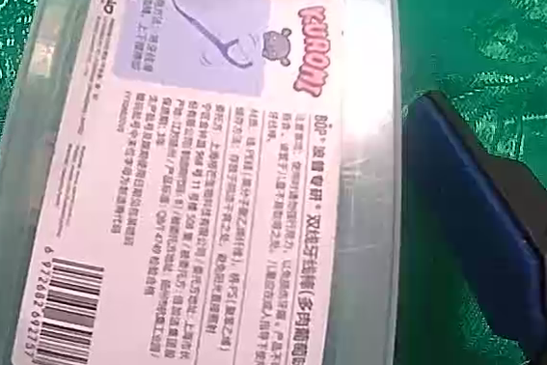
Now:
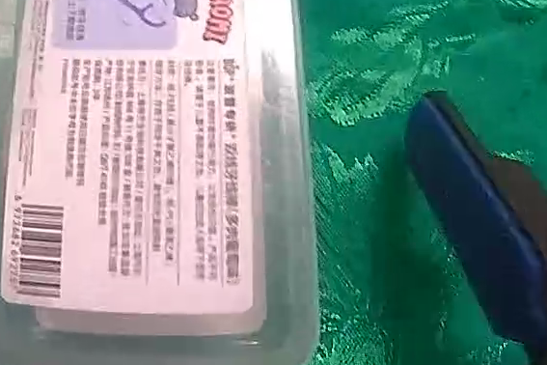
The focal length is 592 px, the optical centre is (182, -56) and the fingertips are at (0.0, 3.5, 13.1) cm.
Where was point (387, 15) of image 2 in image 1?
[467, 83]
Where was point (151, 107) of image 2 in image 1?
[224, 162]
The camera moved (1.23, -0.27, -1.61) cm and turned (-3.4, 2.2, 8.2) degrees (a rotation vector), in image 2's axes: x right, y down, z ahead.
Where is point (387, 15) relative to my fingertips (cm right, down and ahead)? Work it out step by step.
Same point in image 1: (467, 83)
Lens distortion: too large to triangulate
Depth by eye ~ 13.9 cm
Right of the camera ~ 5.0 cm
Down from the camera ~ 1.8 cm
Offset = (right, down, depth) - fingertips = (5.0, 1.8, 13.9) - (0.0, 3.5, 13.1) = (5.0, -1.7, 0.8) cm
Would the fingertips close on that exact spot? no
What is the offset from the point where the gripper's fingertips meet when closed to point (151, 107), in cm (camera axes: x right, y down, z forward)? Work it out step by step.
Same point in image 1: (224, 162)
Lens distortion: large, but it has little effect on this depth
Corrected for the turn = (224, 162) rotated by (3.4, -2.2, -8.2) degrees = (228, 116)
Disparity in x = 228 - 151 = 77 px
Pixels from centre = 228 - 182 = 46 px
Depth = (focal length * move right - pixels from centre * move ahead) / disparity = (592 * 1.23 - 46 * (-1.61)) / 77 = (728.16 - (-74.06)) / 77 = 802.22 / 77 = 10.4 cm
Right of the camera = (x - centre x) * depth / focal length = (151 - 182) * 10.4 / 592 = -0.5 cm
Down from the camera = (y - centre y) * depth / focal length = (107 - (-56)) * 10.4 / 592 = 2.9 cm
Offset = (right, down, depth) - fingertips = (-0.5, 2.9, 10.4) - (0.0, 3.5, 13.1) = (-0.5, -0.6, -2.7) cm
Would the fingertips close on that exact spot? maybe
